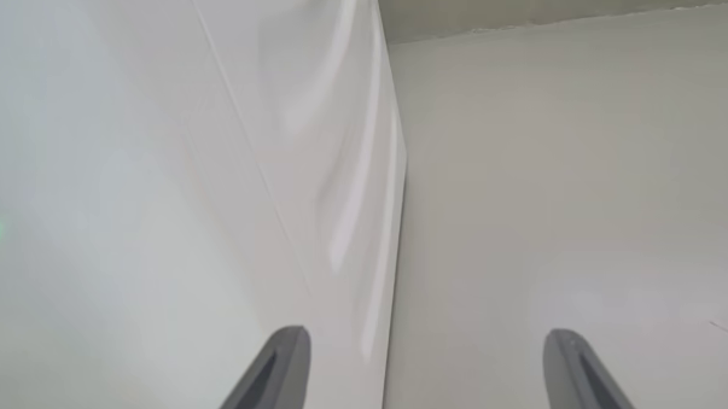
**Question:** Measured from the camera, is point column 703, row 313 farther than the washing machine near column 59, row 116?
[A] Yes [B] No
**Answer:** A

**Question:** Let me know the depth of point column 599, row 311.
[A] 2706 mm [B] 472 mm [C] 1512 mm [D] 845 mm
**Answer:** B

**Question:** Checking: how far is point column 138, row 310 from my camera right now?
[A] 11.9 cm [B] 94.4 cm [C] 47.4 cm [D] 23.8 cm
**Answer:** D

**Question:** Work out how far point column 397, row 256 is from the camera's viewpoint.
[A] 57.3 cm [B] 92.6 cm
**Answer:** A

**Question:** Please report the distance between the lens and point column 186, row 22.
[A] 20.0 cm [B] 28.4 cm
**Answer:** A

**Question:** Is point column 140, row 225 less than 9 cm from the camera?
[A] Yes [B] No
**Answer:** B

